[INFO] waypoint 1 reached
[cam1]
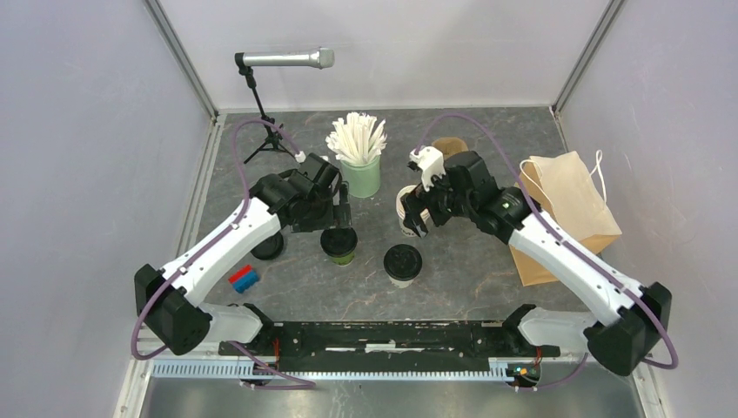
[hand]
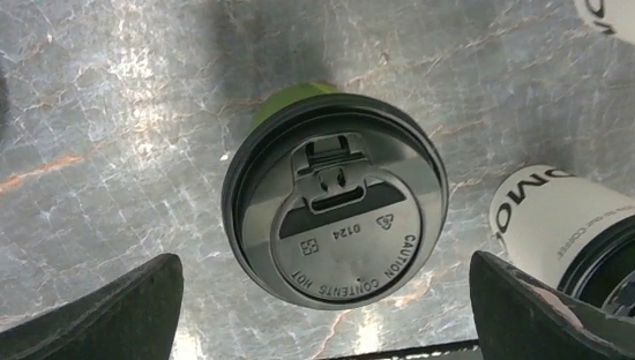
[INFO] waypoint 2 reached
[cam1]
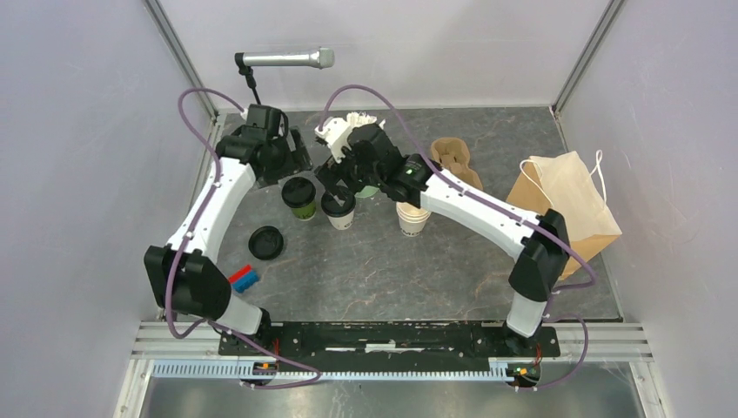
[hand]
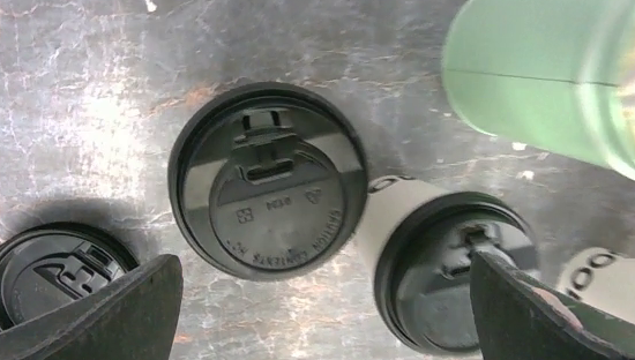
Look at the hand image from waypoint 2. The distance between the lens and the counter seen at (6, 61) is 28.6 centimetres.
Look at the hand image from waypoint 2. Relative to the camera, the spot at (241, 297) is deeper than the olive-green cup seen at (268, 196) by 13.6 centimetres.
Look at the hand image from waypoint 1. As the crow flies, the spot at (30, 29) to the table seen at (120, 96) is 5.2 centimetres.
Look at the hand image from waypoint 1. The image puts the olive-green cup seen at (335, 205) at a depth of 18.4 centimetres.
